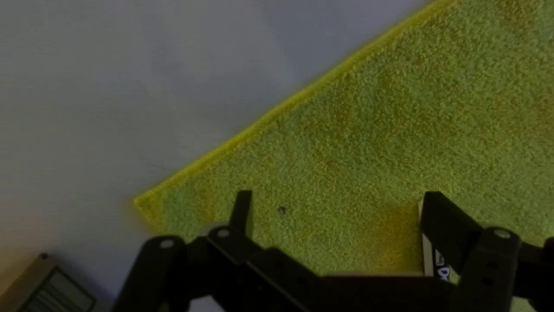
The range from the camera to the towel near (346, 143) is 19.1 cm.
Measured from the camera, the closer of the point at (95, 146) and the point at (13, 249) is the point at (95, 146).
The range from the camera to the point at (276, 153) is 19.2 cm.
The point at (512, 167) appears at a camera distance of 20.2 cm.
